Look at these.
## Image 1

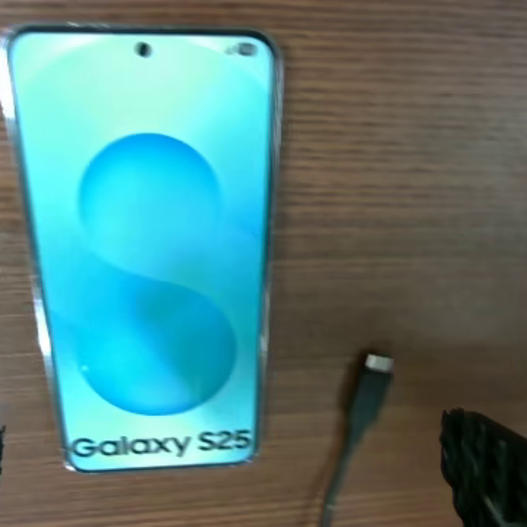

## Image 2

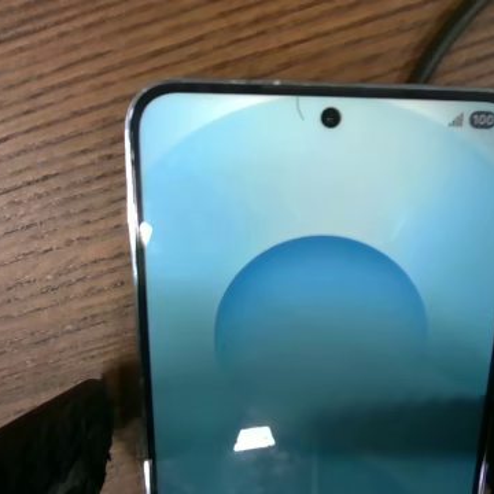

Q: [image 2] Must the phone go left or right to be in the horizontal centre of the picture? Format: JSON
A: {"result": "left"}
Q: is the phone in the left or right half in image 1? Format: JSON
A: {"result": "left"}
